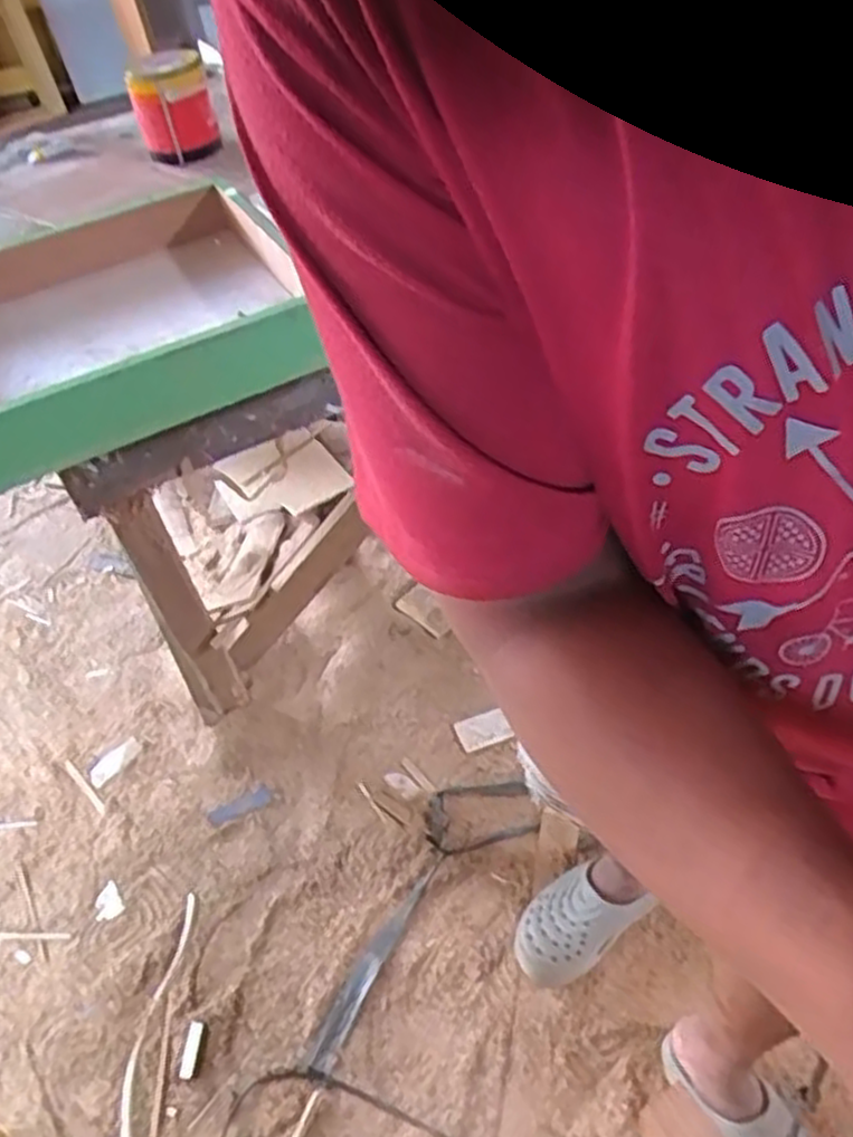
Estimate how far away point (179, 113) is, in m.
1.578
